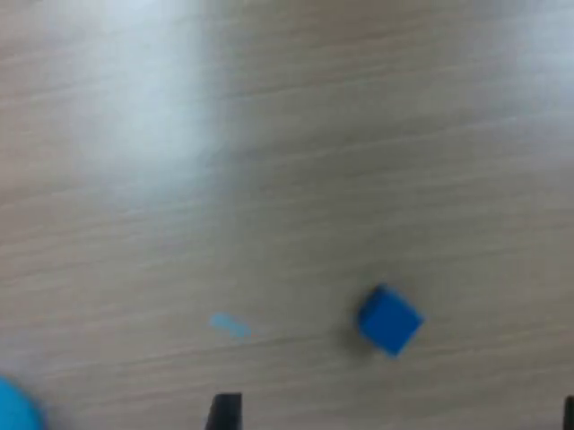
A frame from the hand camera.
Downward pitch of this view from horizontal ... 87°
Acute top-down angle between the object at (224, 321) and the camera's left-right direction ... 25°
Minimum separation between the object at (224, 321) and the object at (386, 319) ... 6.3 centimetres
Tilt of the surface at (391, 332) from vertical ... 83°
